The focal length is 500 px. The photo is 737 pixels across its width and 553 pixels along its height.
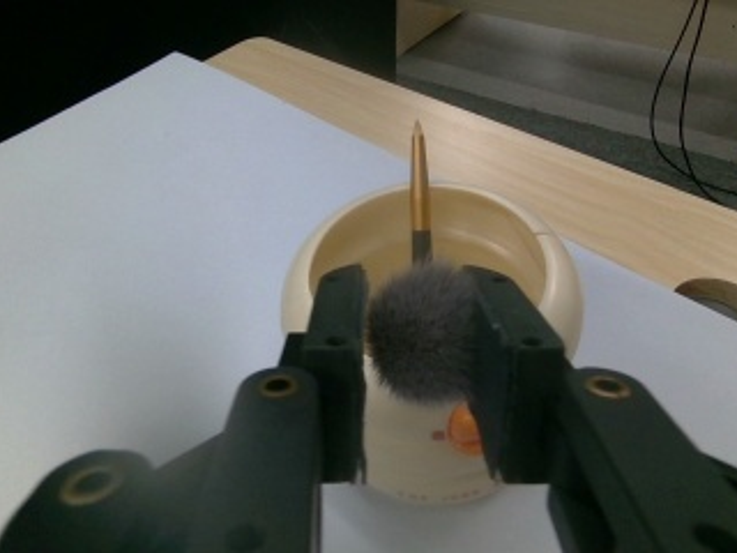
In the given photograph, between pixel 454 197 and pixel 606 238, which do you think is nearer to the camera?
pixel 454 197

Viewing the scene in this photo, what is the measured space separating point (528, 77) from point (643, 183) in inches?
58.59

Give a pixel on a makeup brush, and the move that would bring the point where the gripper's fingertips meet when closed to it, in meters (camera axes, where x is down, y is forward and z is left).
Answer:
(422,332), offset (0.004, -0.024, -0.001)

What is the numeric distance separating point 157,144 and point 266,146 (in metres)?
0.10

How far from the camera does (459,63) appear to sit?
178.6 centimetres

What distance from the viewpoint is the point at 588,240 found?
321 mm

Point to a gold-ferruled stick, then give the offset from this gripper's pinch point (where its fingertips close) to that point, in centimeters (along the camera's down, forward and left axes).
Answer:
[418, 197], offset (-3.6, 7.5, -1.0)

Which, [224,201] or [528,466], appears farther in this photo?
[224,201]

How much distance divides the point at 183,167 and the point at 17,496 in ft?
0.82

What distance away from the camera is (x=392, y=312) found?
91 mm

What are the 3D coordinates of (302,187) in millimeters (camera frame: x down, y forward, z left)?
(-63, 357, 47)

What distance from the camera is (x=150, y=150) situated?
417 mm

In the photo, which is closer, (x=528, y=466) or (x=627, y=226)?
(x=528, y=466)

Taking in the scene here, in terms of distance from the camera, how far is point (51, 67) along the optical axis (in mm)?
815

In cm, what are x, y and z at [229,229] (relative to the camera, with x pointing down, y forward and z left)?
(-3.2, 34.0, 9.5)

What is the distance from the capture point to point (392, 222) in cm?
19.8

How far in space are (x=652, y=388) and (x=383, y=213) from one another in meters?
0.15

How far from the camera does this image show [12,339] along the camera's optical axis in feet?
0.98

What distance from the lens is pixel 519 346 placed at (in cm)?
7.3
